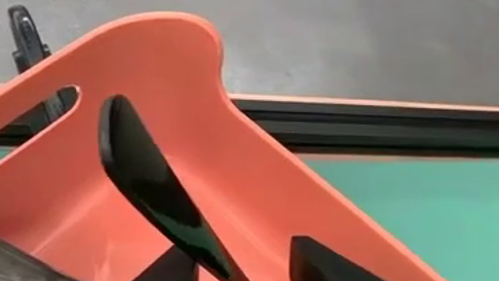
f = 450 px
[request] Is the orange bin at x=42, y=200 located left or right of the gripper in the camera view?
[reply] left
[request] If the gripper travels 4 cm the way it's pointing, do its fingertips pass the point level with the orange bin at x=42, y=200? Write 1 for yes and 0 for no.
[reply] 0
